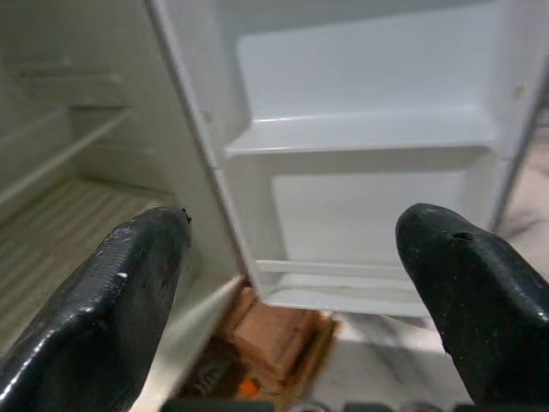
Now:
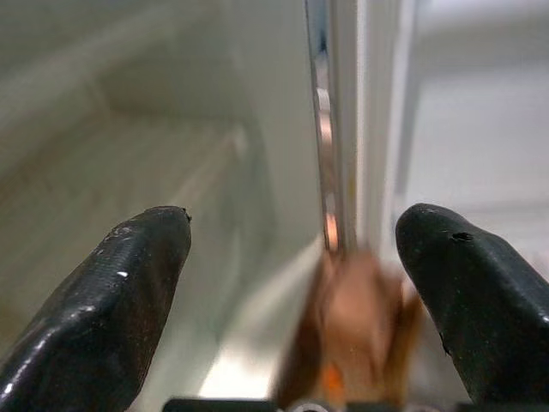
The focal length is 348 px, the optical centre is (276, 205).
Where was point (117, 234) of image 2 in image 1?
on the gripper
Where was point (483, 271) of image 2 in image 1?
on the gripper
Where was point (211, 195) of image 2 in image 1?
hidden
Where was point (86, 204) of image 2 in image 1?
[65, 237]
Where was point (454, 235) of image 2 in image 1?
on the gripper
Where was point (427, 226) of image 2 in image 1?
on the gripper
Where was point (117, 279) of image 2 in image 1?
on the gripper
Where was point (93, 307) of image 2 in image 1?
on the gripper
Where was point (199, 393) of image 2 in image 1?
hidden
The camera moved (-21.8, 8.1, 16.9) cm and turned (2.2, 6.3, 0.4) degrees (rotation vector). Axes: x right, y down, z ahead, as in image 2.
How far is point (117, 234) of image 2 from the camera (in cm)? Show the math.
Match in image 1: it moves with the camera, so can't triangulate
Depth by eye ≈ 7.5 cm
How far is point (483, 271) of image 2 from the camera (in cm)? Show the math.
Match in image 1: it moves with the camera, so can't triangulate
Depth by eye ≈ 6.9 cm
